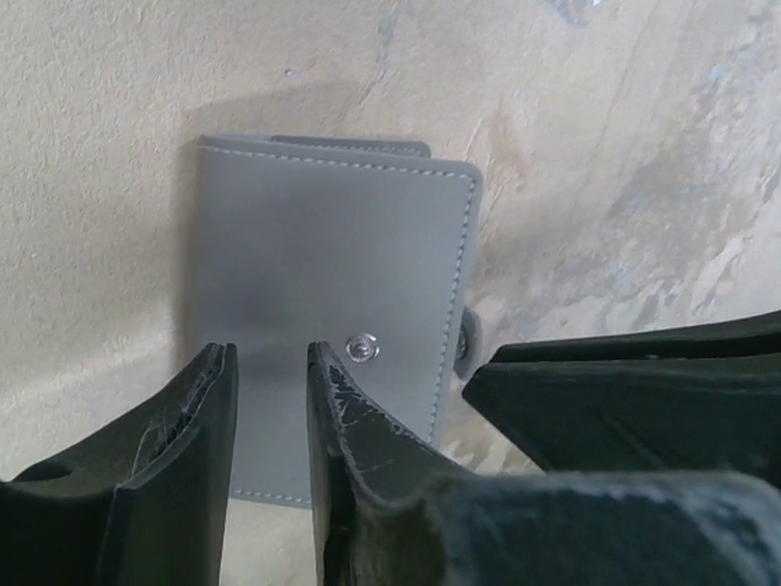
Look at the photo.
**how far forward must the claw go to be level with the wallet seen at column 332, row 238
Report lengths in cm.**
3.1cm.

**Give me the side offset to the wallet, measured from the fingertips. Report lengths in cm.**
Right 1.6cm.

